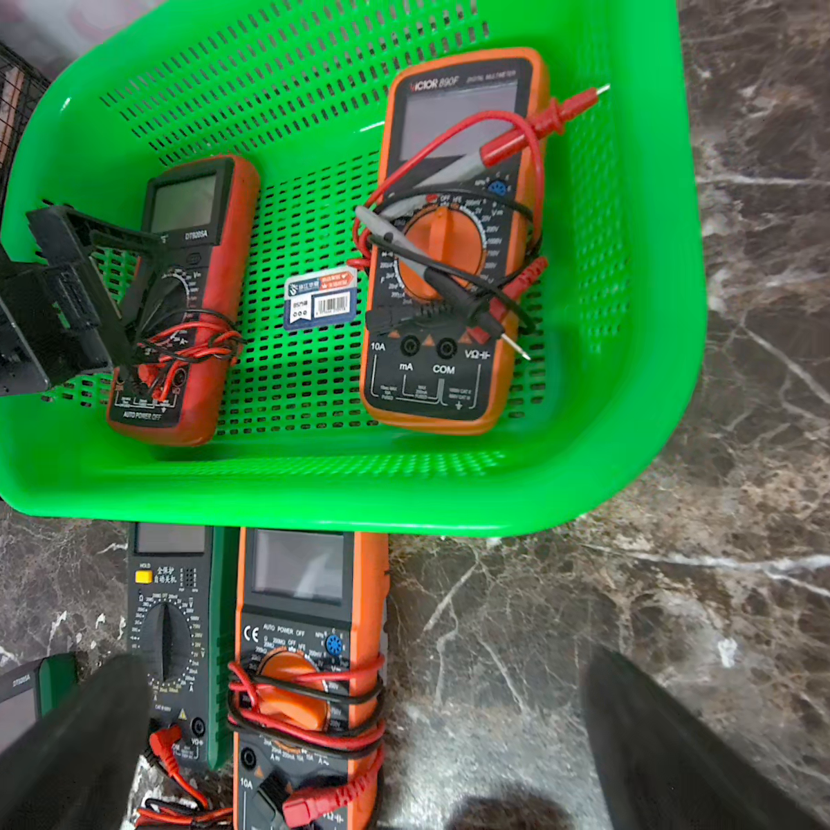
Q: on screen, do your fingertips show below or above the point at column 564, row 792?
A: Above.
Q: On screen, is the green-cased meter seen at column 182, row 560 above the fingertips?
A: Yes.
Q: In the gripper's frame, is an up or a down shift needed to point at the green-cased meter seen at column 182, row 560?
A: Down.
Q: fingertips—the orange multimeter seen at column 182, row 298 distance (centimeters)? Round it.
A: 27 centimeters.
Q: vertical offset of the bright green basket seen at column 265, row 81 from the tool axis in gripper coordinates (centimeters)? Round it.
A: 13 centimeters up.
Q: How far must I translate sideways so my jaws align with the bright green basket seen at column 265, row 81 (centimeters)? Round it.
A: 6 centimeters left.
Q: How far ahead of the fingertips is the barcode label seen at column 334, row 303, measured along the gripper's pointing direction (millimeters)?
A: 234 millimeters.
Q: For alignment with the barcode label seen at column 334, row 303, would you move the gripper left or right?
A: Left.
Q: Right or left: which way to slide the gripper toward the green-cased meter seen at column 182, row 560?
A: Left.
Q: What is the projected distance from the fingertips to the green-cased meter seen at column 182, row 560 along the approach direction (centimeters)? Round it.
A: 17 centimeters.
